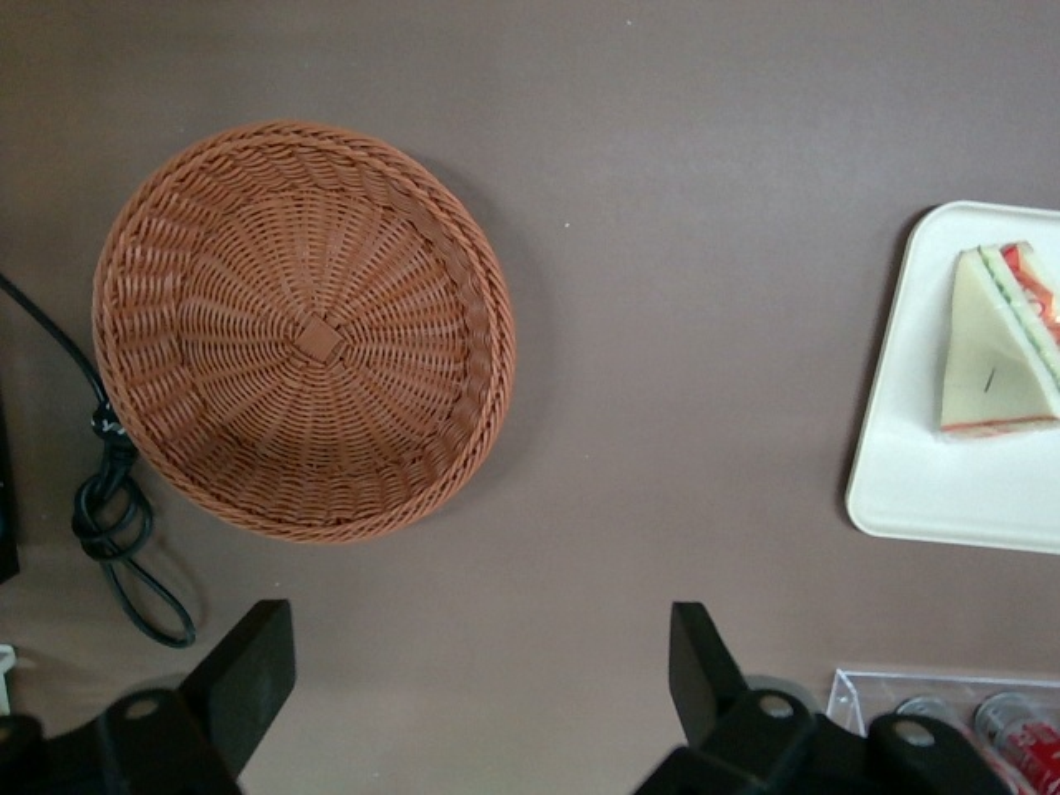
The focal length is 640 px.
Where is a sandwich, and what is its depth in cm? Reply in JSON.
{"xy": [1002, 363], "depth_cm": 45.2}
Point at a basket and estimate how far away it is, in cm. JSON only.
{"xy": [303, 310], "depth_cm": 48.2}
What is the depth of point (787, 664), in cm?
57.1
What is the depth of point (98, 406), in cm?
48.9
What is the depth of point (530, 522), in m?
0.536
